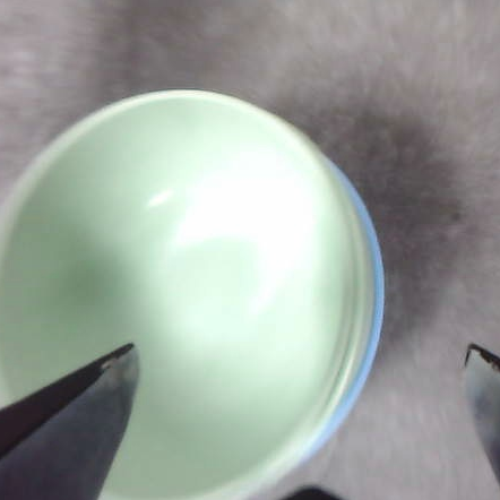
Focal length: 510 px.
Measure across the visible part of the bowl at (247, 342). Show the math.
Actual size ≈ 13.5 cm
Edges: (48, 147), (306, 456)
Size in the image = √((306 − 48)² + (456 − 147)²) = 403 px
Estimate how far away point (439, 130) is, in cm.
23.2
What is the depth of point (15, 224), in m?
0.182
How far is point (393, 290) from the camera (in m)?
0.229
